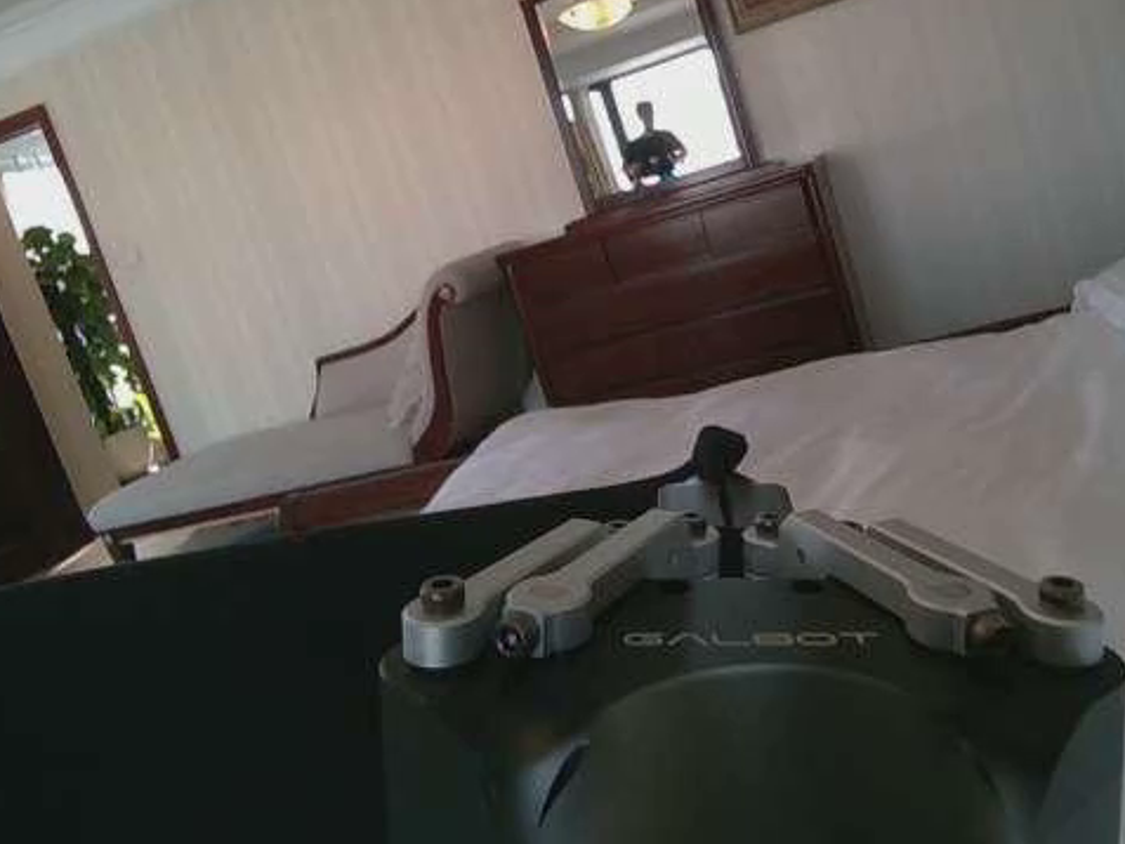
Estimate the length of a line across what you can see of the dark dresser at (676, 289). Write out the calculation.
Actual size ≈ 112.1 cm
Opposite edges: (524, 327), (838, 250)
Size in the image = √((838 − 524)² + (327 − 250)²) = 323 px
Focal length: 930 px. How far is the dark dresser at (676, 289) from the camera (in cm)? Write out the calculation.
Depth = focal length × actual size / size in the image = 930 × 112.1 / 323 = 322.8 cm
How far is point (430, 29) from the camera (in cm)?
362.8
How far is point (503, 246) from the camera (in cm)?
342.4
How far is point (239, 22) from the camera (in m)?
3.80
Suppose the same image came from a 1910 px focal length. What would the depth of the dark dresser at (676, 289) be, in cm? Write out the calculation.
Depth = focal length × actual size / size in the image = 1910 × 112.1 / 323 = 662.9 cm
